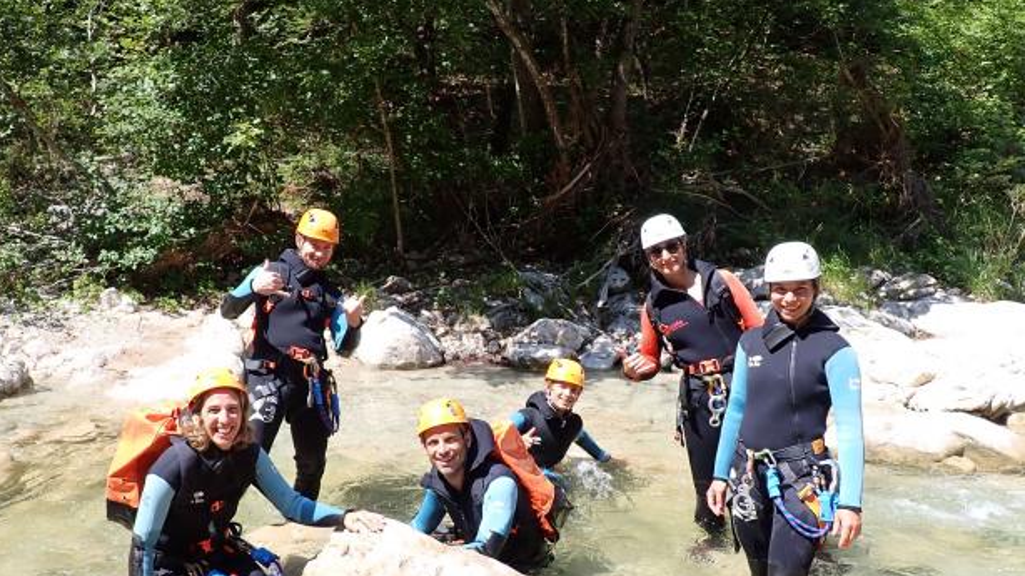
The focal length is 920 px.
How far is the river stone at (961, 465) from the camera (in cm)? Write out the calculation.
Opposite edges: (940, 462), (976, 467)
Actual size ≈ 25.6 cm
Apparent size = √((976 - 940)² + (467 - 462)²) = 36 px
Distance from the camera = focal length × actual size / apparent size = 920 × 25.6 / 36 = 654.2 cm
